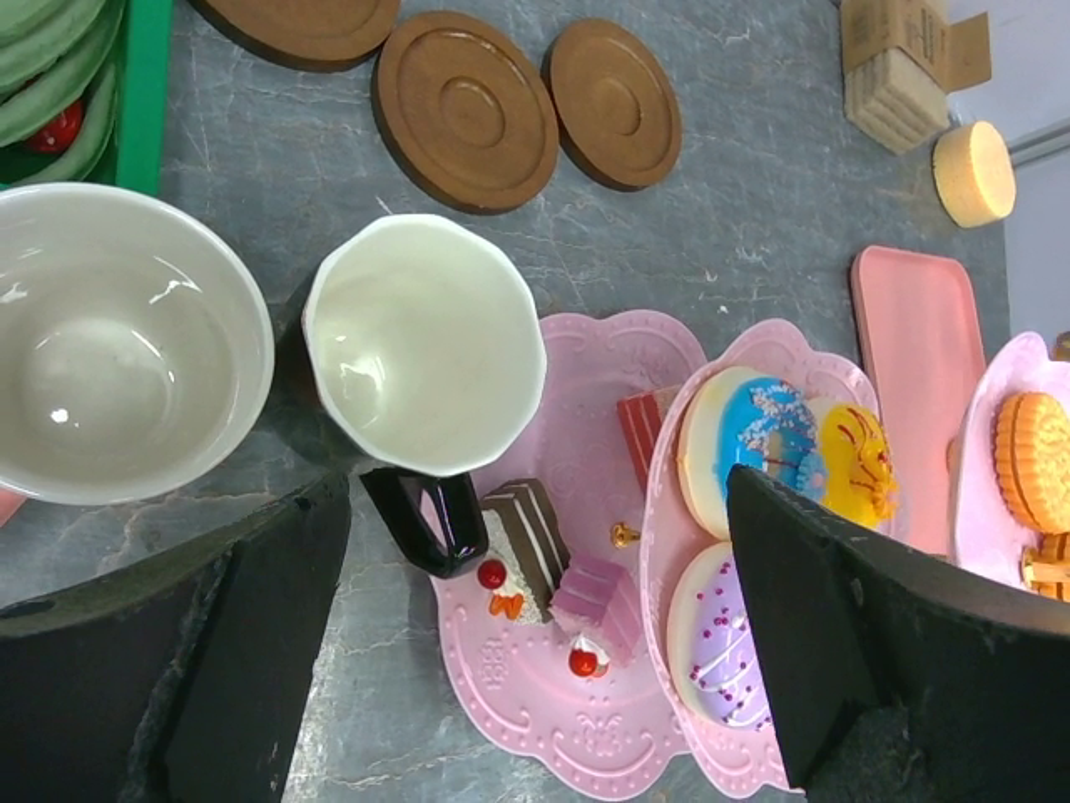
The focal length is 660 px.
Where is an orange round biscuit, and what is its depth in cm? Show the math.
Pixel: (1030, 422)
Edge pixels: (1032, 392), (1032, 527)
Size in the image = 527 - 392 = 135 px
Real size ~ 4.5 cm
Depth = focal length * real size / size in the image = 660 * 4.5 / 135 = 22.0 cm
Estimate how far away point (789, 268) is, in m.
0.518
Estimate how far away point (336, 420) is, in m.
0.187
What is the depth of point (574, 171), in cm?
40.0
